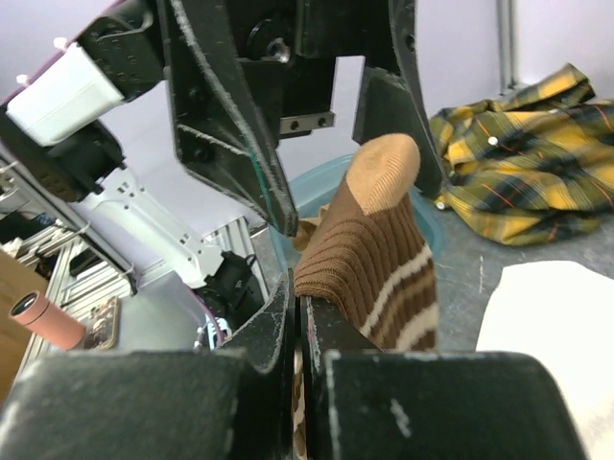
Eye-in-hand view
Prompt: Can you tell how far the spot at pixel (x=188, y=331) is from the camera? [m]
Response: 0.709 m.

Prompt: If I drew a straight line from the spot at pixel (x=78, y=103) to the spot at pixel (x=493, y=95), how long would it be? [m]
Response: 0.928 m.

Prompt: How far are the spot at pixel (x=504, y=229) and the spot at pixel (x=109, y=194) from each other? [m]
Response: 0.548 m.

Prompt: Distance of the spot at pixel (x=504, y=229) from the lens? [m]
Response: 0.551 m.

